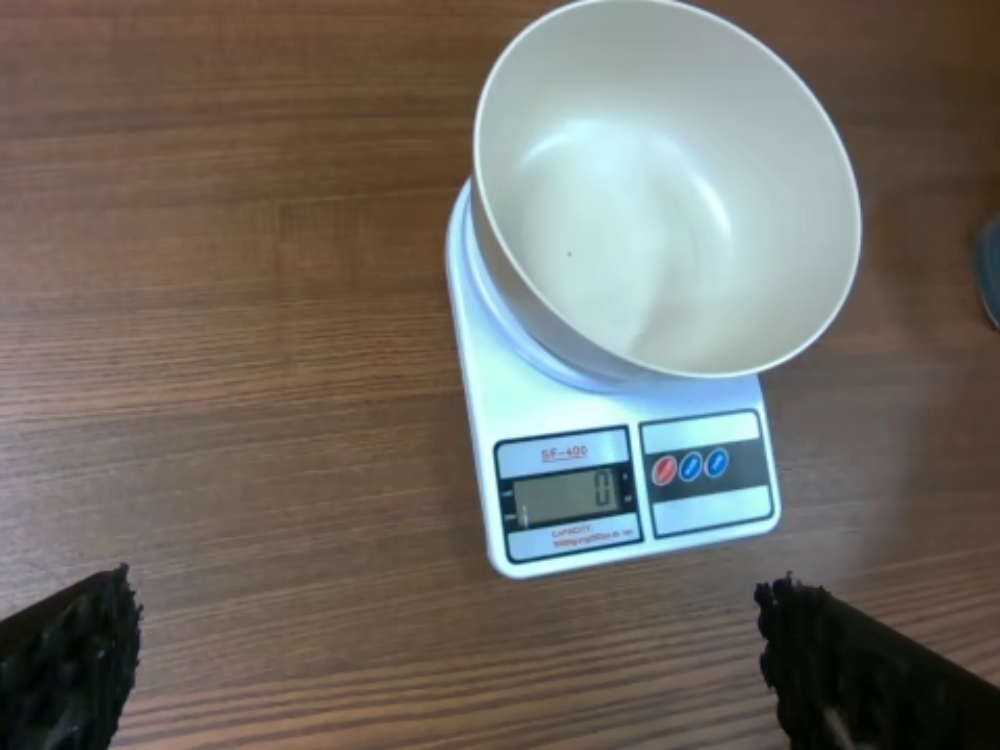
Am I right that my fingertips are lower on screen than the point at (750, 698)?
No.

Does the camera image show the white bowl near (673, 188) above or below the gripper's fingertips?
Above.

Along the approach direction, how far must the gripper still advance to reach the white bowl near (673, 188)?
275 millimetres.

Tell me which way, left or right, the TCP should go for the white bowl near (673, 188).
Right.

